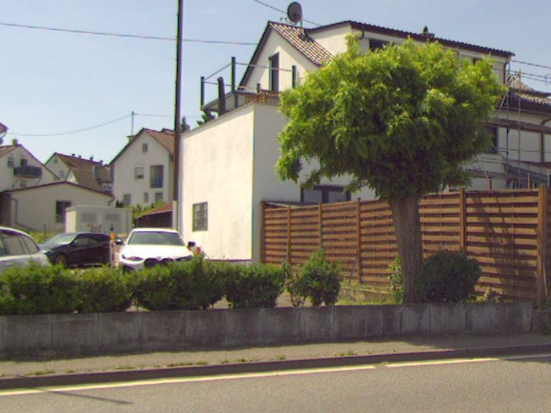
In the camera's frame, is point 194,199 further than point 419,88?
Yes

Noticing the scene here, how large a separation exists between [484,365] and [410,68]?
4.39 metres

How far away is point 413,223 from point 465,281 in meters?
1.23

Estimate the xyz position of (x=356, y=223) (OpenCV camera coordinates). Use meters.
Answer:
(1.77, 0.35, 16.68)

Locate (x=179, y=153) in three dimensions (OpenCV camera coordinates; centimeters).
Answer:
(-324, -179, 2802)

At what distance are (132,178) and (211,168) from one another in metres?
57.4

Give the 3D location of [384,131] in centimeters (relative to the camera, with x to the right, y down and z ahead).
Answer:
(156, -102, 1090)

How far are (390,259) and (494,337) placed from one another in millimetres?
4644

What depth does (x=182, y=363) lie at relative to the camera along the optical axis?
8433 millimetres

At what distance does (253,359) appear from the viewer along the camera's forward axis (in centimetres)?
865

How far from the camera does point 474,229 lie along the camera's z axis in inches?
514

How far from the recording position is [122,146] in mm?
82041

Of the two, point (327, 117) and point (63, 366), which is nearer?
point (63, 366)

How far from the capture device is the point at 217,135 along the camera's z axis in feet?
80.4

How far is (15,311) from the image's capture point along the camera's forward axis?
9266mm

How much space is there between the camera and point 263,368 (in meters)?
8.41

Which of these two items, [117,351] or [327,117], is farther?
[327,117]

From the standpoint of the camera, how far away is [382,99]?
10779 mm

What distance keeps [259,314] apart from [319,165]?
3149mm

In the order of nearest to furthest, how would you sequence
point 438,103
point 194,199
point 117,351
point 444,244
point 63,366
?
point 63,366, point 117,351, point 438,103, point 444,244, point 194,199

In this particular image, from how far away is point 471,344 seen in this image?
963cm

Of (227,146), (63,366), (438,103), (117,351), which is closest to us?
(63,366)

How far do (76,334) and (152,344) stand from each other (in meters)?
0.88
